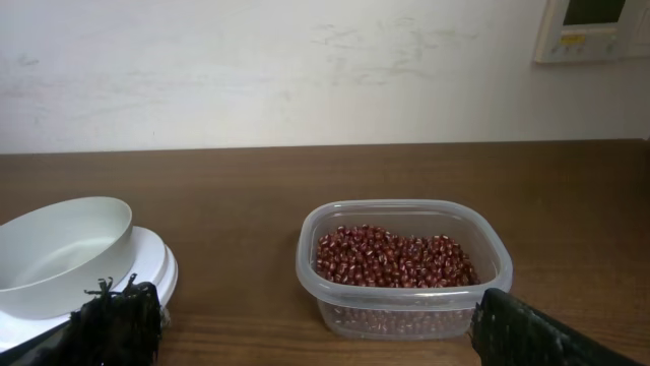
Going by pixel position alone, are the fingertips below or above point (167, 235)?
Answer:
The fingertips appear below point (167, 235) in the picture.
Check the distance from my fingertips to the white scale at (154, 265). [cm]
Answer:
Around 27 cm, I'd say.
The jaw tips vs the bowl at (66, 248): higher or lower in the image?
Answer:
In the image, the jaw tips appear lower than the bowl at (66, 248).
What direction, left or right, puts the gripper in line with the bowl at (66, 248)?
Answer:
For the bowl at (66, 248), it's left.
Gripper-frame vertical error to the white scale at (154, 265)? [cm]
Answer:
Move the gripper 13 cm down.
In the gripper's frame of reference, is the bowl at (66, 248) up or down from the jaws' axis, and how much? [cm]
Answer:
Shift 12 cm down.
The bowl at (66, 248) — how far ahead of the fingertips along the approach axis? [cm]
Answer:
About 19 cm along the axis.
